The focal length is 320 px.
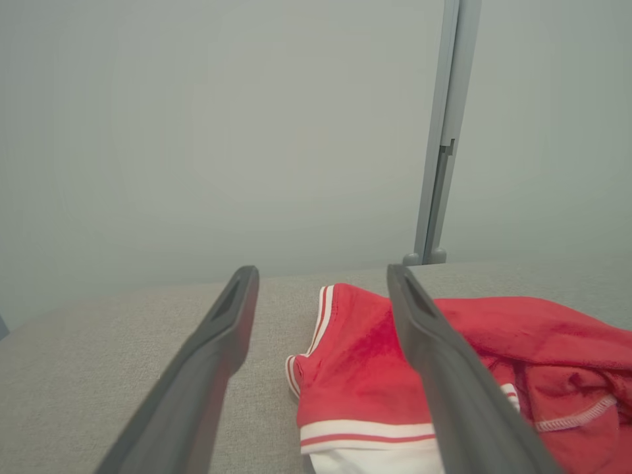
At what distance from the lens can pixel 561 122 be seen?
27.32 inches

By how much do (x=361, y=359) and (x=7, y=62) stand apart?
0.706m

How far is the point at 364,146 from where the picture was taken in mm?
664

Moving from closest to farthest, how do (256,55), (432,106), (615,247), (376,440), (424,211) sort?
(376,440)
(256,55)
(432,106)
(424,211)
(615,247)

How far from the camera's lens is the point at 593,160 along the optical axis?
0.738m

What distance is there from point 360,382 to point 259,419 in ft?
0.280

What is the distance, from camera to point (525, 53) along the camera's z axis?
0.630 meters

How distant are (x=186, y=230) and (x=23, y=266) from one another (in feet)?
1.111

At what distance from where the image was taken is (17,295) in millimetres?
682

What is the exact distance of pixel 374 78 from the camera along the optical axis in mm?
615

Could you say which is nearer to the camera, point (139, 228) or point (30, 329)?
point (30, 329)

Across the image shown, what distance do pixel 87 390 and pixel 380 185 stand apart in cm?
59.7

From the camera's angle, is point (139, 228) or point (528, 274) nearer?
point (528, 274)

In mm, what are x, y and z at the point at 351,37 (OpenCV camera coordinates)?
(64, -355, 582)

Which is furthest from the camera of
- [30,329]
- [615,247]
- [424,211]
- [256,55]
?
[615,247]

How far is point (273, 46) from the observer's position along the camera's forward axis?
0.572 m

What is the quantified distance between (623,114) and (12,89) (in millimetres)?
1217

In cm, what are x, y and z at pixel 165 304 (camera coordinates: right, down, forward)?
(-19.1, 8.7, 41.3)

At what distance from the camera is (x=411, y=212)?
0.742m

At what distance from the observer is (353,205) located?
2.339 feet

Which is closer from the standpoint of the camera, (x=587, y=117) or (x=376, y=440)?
(x=376, y=440)

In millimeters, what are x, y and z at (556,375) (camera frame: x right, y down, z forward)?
(167, 96, 208)

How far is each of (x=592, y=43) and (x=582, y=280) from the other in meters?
0.545
